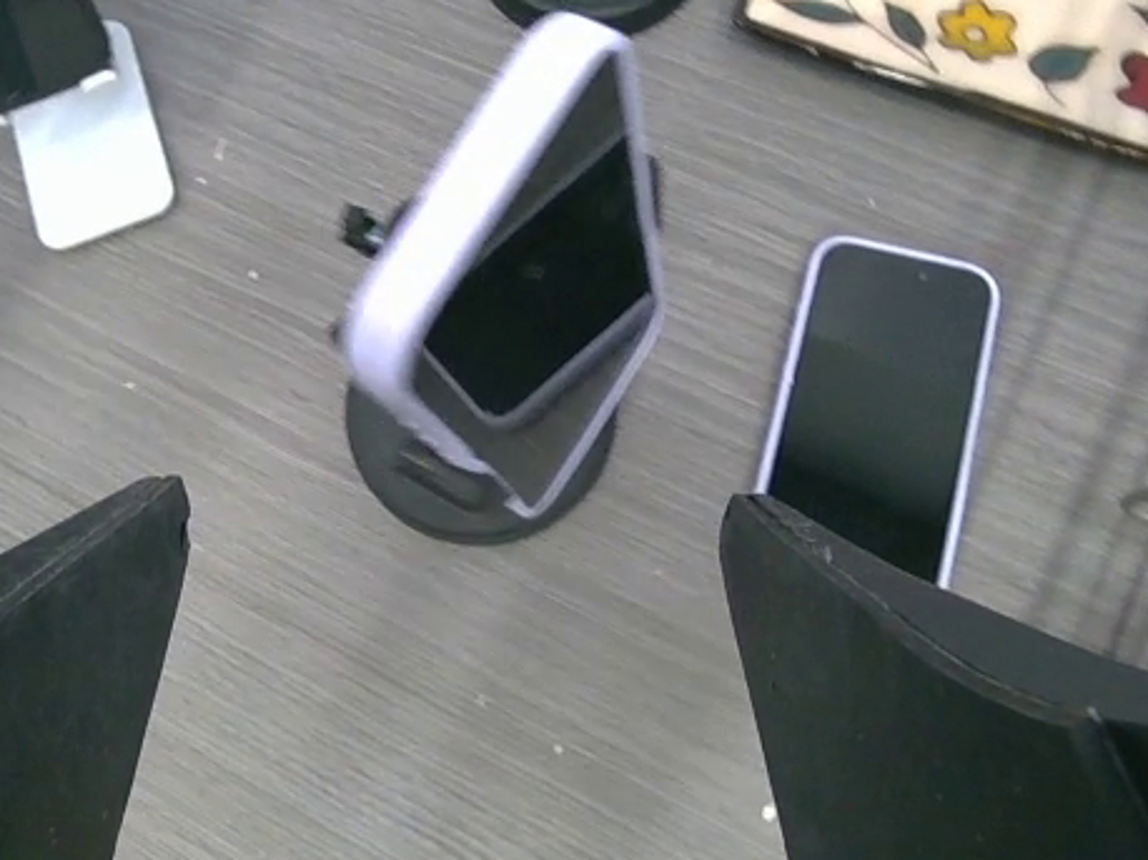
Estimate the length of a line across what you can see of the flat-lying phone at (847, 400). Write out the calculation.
Actual size ~ 7.9 cm
Edge pixels: (775, 384), (978, 430)
Apparent size = sqrt((978 - 775)**2 + (430 - 384)**2) = 208 px
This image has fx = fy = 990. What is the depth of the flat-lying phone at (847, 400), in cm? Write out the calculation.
Depth = focal length * actual size / apparent size = 990 * 7.9 / 208 = 37.6 cm
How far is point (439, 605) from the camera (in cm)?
39.3
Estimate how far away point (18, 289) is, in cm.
45.0
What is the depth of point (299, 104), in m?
0.461
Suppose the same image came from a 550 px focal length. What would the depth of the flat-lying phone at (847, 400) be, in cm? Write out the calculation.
Depth = focal length * actual size / apparent size = 550 * 7.9 / 208 = 20.9 cm
